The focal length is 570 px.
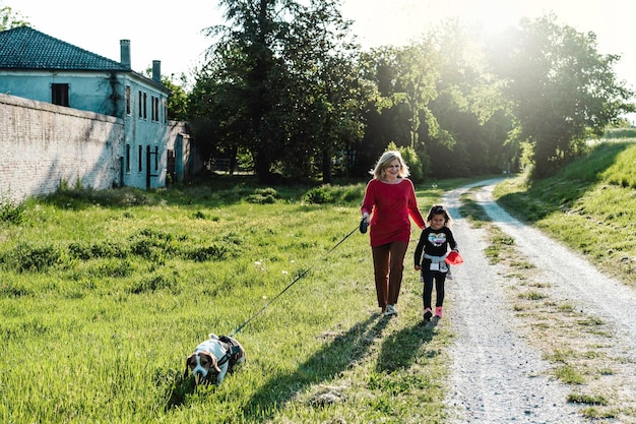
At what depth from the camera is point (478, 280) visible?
10328mm

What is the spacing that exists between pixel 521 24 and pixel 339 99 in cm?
1383

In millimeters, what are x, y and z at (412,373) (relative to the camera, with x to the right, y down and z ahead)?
(916, 1557, 5523)

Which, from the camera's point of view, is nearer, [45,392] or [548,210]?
[45,392]

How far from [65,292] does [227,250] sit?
422 centimetres

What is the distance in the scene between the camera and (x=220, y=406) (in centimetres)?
459

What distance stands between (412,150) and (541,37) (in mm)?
15060

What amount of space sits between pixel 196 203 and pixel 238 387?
890 inches

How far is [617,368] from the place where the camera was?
18.2 feet

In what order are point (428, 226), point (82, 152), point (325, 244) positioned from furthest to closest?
1. point (82, 152)
2. point (325, 244)
3. point (428, 226)

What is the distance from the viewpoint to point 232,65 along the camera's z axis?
139 ft

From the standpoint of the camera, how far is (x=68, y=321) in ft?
25.4

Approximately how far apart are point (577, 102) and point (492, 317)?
93.1 feet

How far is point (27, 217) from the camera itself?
658 inches

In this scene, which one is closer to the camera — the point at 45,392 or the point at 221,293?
the point at 45,392

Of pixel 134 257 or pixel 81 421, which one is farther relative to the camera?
pixel 134 257

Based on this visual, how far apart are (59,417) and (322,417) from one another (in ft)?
6.58

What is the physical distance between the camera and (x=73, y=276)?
10.9 meters

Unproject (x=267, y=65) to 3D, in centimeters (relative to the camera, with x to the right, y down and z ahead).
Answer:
(-366, -1065, 4172)

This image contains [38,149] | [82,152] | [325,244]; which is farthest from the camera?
[82,152]

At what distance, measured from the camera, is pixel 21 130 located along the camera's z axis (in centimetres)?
1923

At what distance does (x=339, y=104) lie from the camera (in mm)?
41969

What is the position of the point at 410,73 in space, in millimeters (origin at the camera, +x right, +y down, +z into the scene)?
(8544, -12699, 52656)
